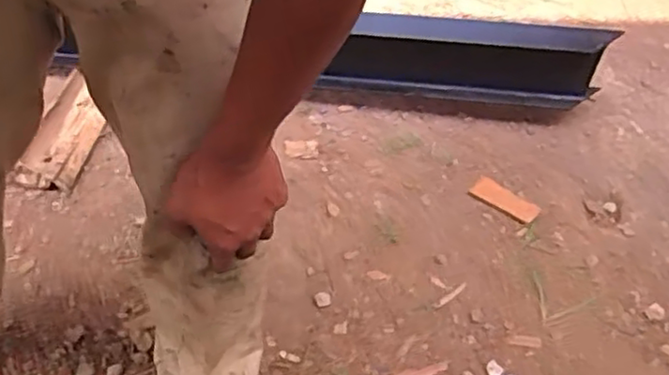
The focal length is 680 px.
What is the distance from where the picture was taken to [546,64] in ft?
4.620

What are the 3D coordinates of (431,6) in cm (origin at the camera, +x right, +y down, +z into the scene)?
(25.5, -49.0, 180.5)

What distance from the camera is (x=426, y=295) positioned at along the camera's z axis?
45.75 inches

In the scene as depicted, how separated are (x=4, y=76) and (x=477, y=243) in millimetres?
871

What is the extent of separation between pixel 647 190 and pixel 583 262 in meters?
0.237

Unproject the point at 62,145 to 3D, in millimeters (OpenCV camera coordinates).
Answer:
(-527, -82, 1278)

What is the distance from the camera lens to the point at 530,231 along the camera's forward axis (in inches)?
49.19

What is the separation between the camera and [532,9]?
182.0cm

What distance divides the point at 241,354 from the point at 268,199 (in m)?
0.355

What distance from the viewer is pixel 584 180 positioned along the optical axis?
135.7 centimetres

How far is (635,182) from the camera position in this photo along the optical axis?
135.9 cm

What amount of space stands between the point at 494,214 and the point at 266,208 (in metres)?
0.745

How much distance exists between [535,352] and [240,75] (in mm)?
787

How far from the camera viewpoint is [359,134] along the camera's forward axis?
1.399 meters

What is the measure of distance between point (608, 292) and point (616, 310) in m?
0.032

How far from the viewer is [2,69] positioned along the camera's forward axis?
55.9 centimetres

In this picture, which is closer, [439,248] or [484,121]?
[439,248]

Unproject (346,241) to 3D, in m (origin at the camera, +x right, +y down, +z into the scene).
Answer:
(0.018, 0.091, 1.219)

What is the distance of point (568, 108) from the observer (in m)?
1.408
